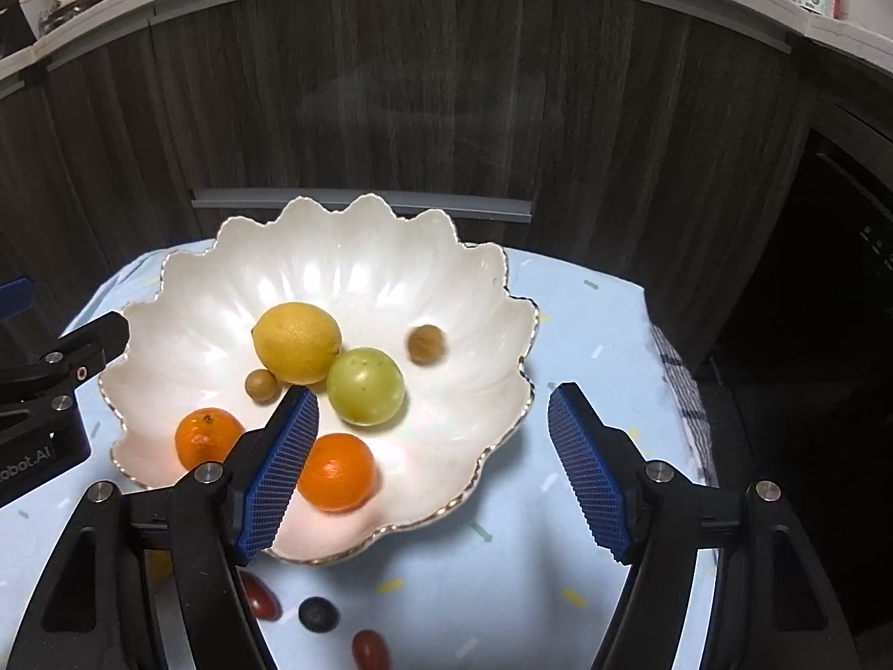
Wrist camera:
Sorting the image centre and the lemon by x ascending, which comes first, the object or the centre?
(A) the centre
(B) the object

B

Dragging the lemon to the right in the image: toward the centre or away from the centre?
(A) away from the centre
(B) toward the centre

B

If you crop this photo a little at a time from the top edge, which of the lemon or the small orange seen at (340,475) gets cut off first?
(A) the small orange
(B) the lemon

B

